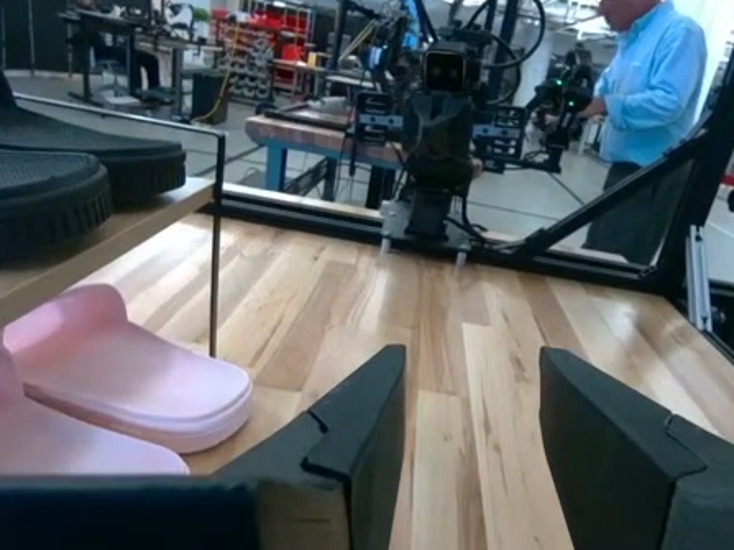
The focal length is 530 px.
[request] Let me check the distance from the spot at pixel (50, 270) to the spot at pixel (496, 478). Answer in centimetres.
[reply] about 28.9 centimetres
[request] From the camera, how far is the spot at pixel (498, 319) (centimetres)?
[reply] about 60.4 centimetres
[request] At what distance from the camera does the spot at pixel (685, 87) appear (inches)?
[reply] about 61.6 inches
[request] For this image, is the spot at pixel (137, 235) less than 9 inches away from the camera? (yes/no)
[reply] no
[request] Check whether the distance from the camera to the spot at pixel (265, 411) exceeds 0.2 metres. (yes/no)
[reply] yes
